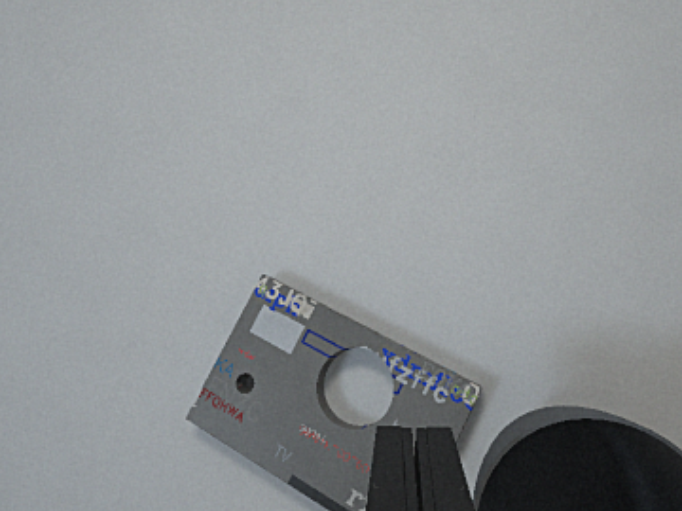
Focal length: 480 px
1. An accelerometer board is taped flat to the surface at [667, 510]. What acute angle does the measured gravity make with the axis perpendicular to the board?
83 deg.
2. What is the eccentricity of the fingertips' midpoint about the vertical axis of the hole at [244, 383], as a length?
8 cm.
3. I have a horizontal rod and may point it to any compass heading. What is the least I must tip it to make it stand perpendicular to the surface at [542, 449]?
90 deg.
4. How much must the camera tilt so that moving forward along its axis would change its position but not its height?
71 deg.
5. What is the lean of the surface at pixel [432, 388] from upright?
90 deg.
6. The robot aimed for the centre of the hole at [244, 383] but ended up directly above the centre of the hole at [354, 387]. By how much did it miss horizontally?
5 cm.
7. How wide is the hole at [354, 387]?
3 cm.
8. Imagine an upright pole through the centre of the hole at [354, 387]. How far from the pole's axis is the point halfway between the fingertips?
3 cm.
